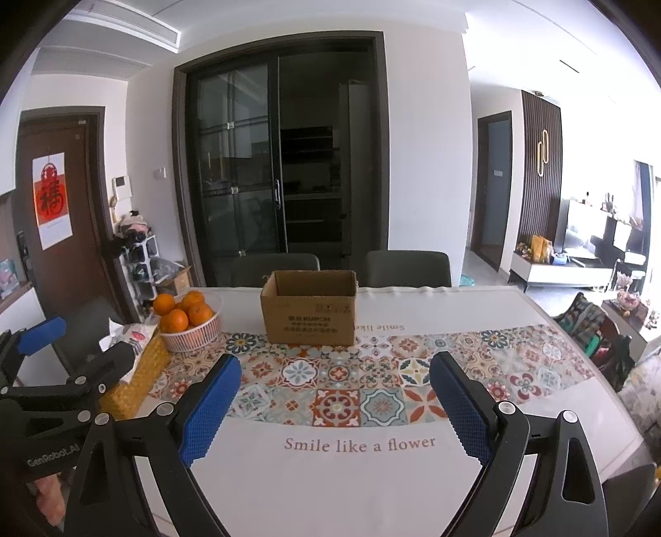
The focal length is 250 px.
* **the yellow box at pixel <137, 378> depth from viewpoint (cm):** 43.2
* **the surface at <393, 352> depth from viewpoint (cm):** 62.1
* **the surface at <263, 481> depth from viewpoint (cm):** 31.9
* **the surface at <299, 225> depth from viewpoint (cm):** 358.5
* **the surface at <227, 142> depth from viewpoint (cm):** 153.8
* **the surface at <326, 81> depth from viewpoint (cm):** 147.0
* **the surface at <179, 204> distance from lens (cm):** 163.1
